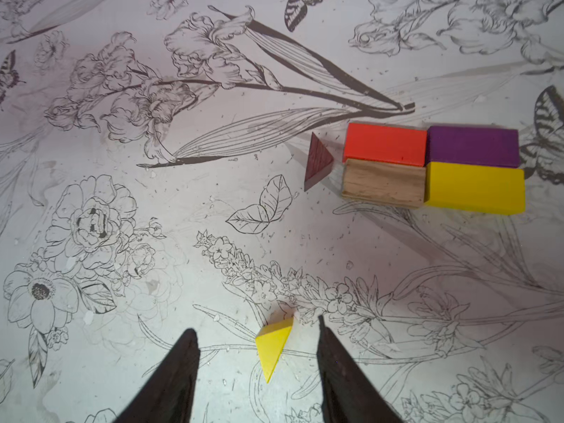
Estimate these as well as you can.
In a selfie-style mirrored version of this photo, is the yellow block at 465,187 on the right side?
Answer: no
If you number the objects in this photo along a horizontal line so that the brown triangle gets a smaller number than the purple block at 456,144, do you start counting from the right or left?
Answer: left
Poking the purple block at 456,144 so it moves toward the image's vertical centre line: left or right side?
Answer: right
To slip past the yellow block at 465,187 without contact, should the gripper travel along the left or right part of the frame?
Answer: left
